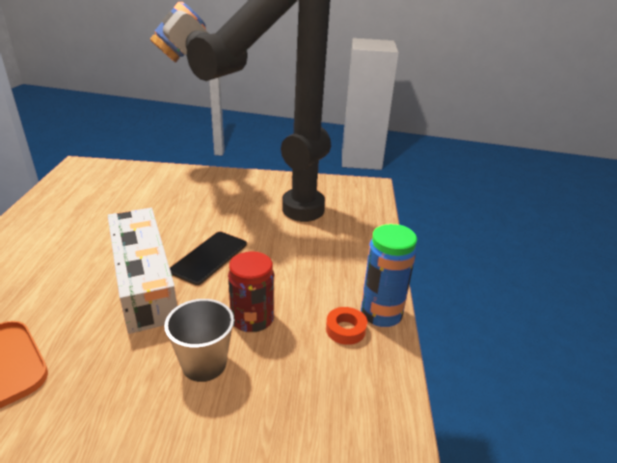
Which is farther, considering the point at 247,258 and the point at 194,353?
the point at 247,258

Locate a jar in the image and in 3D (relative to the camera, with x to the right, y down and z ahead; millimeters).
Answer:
[252,291], at (-76, 81, 655)

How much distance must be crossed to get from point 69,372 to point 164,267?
0.183 m

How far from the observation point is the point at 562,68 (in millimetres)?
3222

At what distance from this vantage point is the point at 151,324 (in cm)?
69.8

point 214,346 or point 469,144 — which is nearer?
point 214,346

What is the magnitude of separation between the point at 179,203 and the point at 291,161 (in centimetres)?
26.3

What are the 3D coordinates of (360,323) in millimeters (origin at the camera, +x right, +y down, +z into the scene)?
(75, 134, 704)

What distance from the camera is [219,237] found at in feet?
2.911

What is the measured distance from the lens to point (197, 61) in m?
0.769

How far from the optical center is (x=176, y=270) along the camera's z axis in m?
0.803

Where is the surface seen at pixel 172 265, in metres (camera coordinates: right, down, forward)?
(-0.229, 0.057, 0.813)

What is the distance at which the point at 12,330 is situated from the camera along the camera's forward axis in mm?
684

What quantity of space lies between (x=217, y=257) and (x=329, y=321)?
0.809ft

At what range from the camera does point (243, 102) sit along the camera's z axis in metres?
3.867

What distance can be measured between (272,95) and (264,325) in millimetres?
3312

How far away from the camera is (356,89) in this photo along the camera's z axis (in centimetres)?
286.2

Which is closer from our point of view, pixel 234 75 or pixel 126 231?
pixel 126 231
